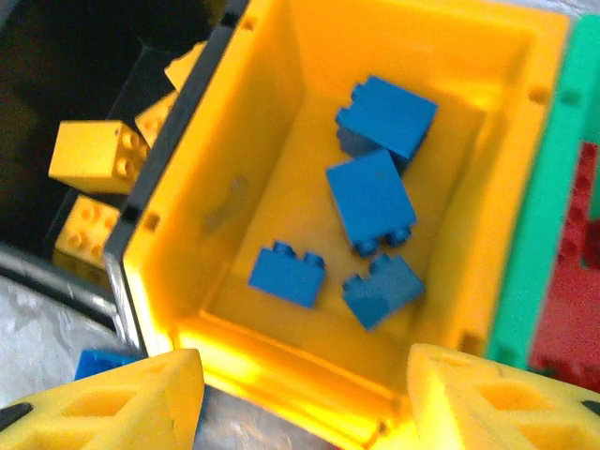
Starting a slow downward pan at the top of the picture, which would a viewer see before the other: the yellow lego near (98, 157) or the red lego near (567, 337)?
the yellow lego

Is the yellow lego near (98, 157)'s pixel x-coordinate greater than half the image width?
no

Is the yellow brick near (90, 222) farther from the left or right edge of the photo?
right

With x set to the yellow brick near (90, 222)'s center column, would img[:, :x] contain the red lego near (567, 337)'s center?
no

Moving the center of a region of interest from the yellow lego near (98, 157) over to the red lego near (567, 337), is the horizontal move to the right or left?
right

